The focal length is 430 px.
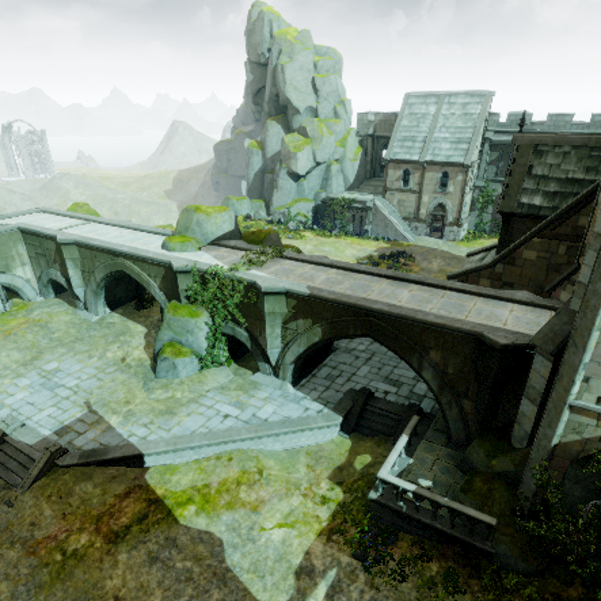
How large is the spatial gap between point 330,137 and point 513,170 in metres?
32.0

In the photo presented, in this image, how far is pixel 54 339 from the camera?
80.5ft

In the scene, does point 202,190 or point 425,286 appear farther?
point 202,190

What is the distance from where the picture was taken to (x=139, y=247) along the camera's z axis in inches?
953

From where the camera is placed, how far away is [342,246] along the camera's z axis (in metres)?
43.6

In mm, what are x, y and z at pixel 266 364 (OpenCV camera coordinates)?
(-1598, 3067, 20301)

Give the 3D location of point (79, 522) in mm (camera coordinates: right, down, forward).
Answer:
(-7601, 7659, 14178)

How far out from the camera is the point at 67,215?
3081 centimetres

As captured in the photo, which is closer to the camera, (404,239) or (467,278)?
(467,278)

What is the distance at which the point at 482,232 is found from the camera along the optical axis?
4804cm

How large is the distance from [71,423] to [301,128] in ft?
135

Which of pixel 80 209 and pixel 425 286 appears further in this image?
pixel 80 209

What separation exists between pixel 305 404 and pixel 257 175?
42.0 metres

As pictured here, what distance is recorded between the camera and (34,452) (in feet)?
52.9

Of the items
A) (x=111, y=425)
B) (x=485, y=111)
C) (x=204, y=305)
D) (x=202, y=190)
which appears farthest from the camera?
(x=202, y=190)

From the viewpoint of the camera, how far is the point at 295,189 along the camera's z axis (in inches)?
1998

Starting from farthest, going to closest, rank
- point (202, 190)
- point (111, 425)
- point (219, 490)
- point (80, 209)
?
point (202, 190)
point (80, 209)
point (111, 425)
point (219, 490)

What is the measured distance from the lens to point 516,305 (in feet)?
54.9

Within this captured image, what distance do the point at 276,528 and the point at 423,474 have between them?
553cm

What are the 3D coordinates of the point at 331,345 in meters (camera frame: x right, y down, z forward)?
(1.64, 2.42, 22.66)

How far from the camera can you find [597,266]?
10.1m

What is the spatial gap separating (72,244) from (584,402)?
25.6 metres

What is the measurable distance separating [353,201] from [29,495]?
40.3 m
